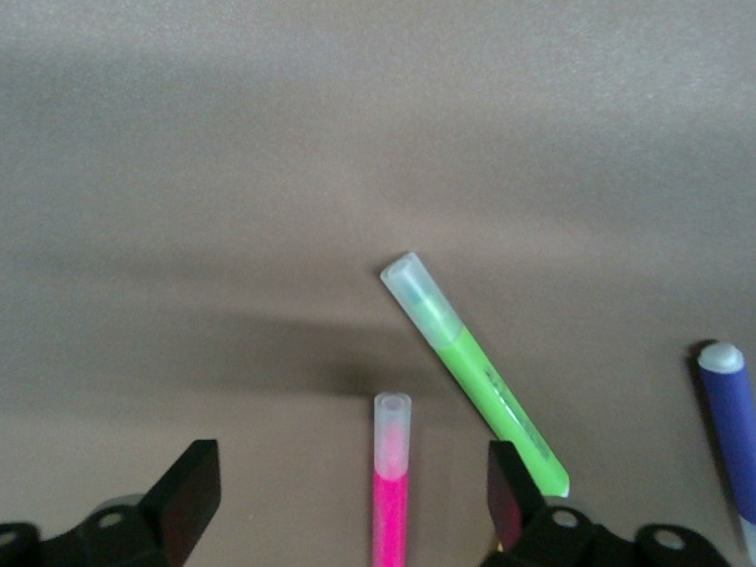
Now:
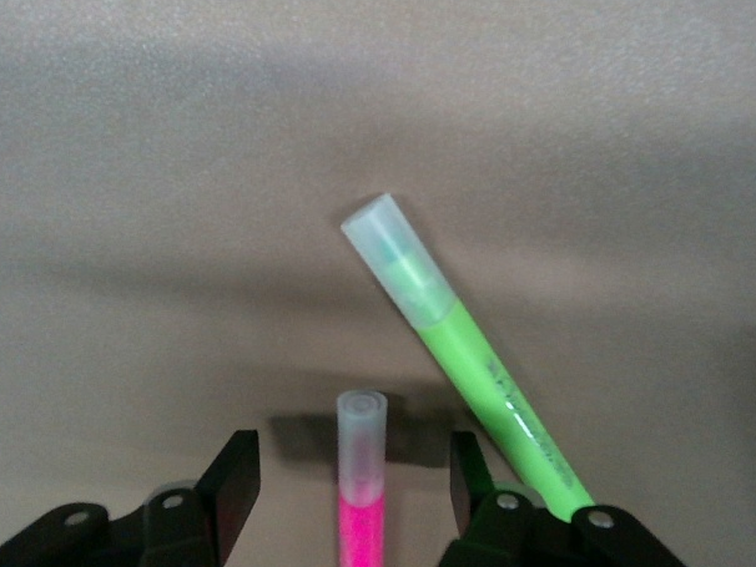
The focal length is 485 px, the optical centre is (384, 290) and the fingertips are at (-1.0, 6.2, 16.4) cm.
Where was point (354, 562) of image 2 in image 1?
[387, 524]
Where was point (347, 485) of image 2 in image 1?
[381, 464]
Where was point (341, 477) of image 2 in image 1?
[375, 457]
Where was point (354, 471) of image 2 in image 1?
[387, 453]
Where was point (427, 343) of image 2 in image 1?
[442, 358]
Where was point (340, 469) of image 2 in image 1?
[375, 451]
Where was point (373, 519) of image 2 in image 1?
[401, 488]
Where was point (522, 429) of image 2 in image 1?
[511, 417]
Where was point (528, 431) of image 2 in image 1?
[515, 418]
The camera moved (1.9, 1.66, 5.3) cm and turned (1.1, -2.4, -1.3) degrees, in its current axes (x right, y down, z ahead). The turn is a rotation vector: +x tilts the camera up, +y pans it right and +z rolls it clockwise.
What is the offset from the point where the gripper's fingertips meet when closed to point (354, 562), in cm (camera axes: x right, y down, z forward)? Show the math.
Same point in image 1: (387, 524)
Lens distortion: small
Without the rotation = (387, 524) rotated by (-1.1, 2.4, 1.3) degrees = (402, 536)
Parallax in x = 402 - 354 = 48 px
Pixels from centre = 402 - 384 = 18 px
Depth = (focal length * move right - pixels from centre * move ahead) / parallax = (485 * 1.9 - 18 * 5.3) / 48 = (921.5 - 95.4) / 48 = 826.1 / 48 = 17.2 cm
Right of the camera = (x - centre x) * depth / focal length = (354 - 384) * 17.2 / 485 = -1.1 cm
Down from the camera = (y - centre y) * depth / focal length = (562 - 290) * 17.2 / 485 = 9.6 cm
Offset = (right, down, depth) - fingertips = (-1.1, 9.6, 17.2) - (-1.0, 6.2, 16.4) = (-0.1, 3.4, 0.8) cm
Between the fingers? no
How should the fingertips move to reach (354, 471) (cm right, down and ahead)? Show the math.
Same point in image 1: (387, 453)
Lens distortion: small
Without the rotation = (387, 453) rotated by (-1.1, 2.4, 1.3) degrees = (404, 464)
Parallax in x = 404 - 354 = 50 px
Pixels from centre = 404 - 384 = 20 px
Depth = (focal length * move right - pixels from centre * move ahead) / parallax = (485 * 1.9 - 20 * 5.3) / 50 = (921.5 - 106) / 50 = 815.5 / 50 = 16.3 cm
Right of the camera = (x - centre x) * depth / focal length = (354 - 384) * 16.3 / 485 = -1.0 cm
Down from the camera = (y - centre y) * depth / focal length = (471 - 290) * 16.3 / 485 = 6.1 cm
Offset = (right, down, depth) - fingertips = (-1.0, 6.1, 16.3) - (-1.0, 6.2, 16.4) = (0.0, -0.1, -0.1) cm
Between the fingers? yes
